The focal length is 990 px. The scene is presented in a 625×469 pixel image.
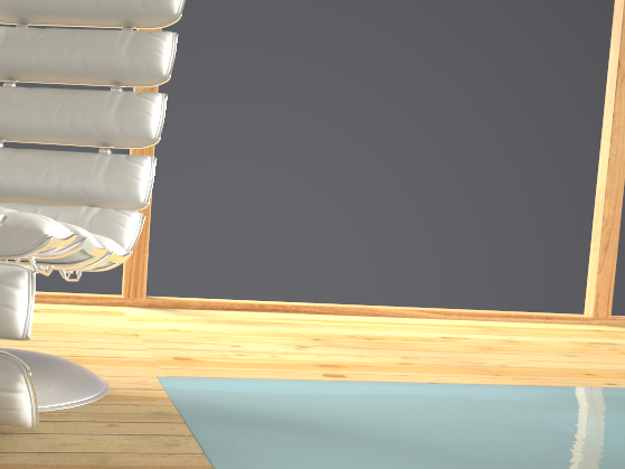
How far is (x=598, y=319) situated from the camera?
160 inches

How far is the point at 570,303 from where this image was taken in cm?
405

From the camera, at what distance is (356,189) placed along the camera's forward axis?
3766 mm

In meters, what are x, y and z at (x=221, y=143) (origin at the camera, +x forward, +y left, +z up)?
(3.61, 0.33, 0.33)

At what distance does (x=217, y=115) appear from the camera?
3.60 meters

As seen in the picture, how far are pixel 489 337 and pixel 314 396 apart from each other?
1.36 meters

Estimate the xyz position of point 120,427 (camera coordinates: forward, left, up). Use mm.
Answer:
(1828, 361, -361)

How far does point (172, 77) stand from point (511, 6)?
1.34 meters

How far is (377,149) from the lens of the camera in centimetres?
378

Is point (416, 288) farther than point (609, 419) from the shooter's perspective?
Yes

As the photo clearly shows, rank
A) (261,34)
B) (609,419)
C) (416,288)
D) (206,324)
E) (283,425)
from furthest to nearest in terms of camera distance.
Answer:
(416,288) > (261,34) > (206,324) > (609,419) > (283,425)

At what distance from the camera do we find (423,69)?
3811mm

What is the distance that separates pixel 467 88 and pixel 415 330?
996mm

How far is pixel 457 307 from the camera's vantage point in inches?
154

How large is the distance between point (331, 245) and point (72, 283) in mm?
976

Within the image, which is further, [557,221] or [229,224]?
[557,221]

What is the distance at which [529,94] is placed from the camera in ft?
12.9

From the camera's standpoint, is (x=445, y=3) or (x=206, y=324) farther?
(x=445, y=3)

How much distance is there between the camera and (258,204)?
3.66 meters

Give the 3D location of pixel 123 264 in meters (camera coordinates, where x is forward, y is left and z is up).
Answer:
(3.54, 0.68, -0.11)

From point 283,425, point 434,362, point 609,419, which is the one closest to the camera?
point 283,425

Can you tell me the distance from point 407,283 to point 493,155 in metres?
0.60

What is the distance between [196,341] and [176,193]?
856 millimetres
